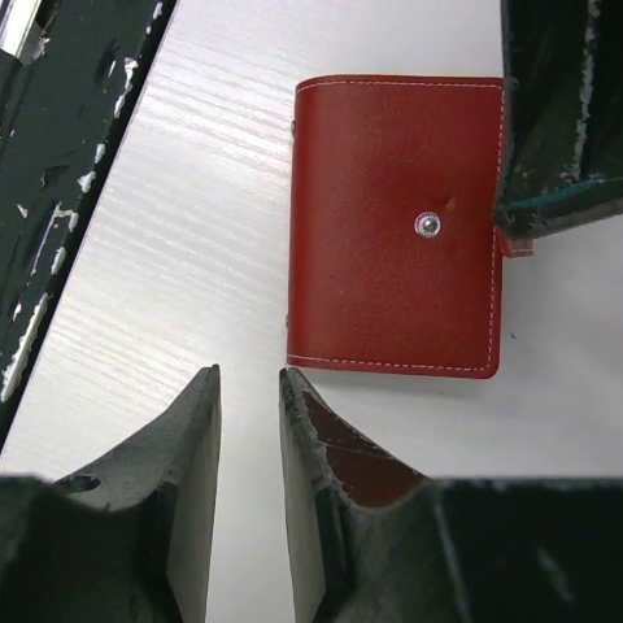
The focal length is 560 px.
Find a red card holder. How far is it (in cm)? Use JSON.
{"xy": [396, 158], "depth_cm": 19.7}
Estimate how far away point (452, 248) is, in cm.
19.5
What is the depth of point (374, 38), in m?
0.220
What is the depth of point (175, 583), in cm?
6.6
